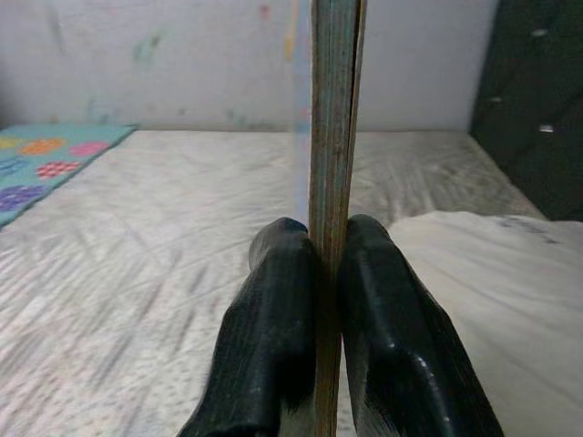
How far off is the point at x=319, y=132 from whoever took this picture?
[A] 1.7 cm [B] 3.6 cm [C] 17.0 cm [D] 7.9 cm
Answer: [D] 7.9 cm
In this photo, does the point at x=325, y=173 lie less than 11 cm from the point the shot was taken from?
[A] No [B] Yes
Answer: [B] Yes
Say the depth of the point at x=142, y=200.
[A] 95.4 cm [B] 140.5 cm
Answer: [A] 95.4 cm
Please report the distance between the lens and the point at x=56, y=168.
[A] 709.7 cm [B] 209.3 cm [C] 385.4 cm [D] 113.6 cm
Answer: [D] 113.6 cm
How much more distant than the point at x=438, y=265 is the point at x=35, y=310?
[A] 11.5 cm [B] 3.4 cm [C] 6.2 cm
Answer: [A] 11.5 cm
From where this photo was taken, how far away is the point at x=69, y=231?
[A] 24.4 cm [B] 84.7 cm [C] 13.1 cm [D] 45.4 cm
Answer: [B] 84.7 cm
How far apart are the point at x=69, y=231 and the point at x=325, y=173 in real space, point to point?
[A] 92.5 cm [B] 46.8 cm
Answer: [A] 92.5 cm
